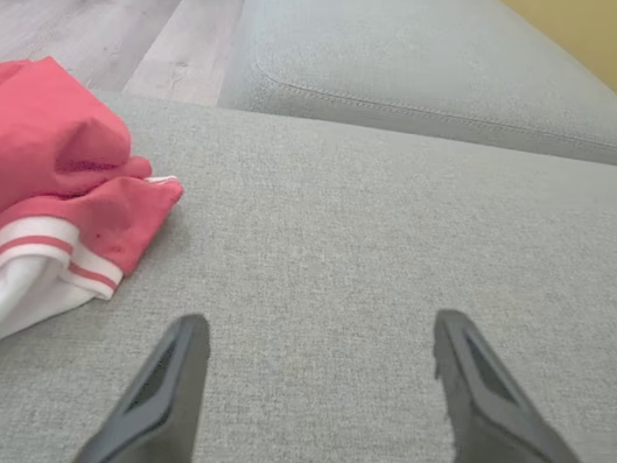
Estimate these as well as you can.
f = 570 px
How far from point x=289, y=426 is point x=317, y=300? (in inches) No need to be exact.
Around 3 in.
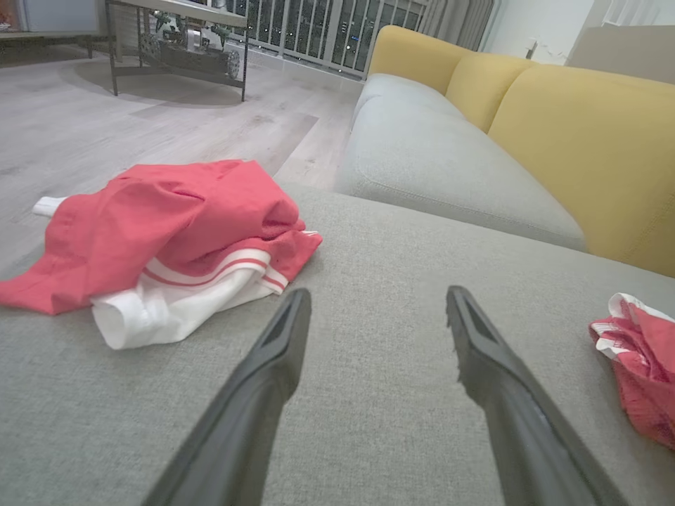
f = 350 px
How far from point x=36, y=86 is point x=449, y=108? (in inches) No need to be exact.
Around 73 in.
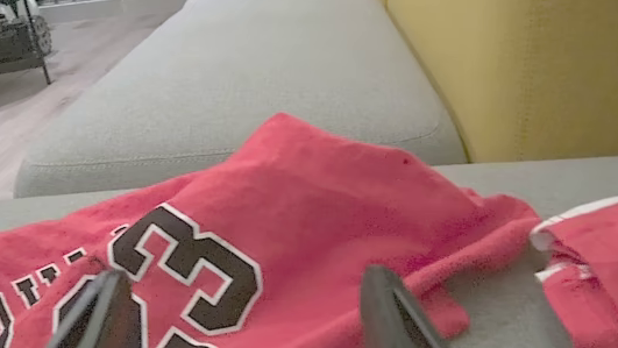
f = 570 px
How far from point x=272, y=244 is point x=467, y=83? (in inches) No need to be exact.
Around 17 in.
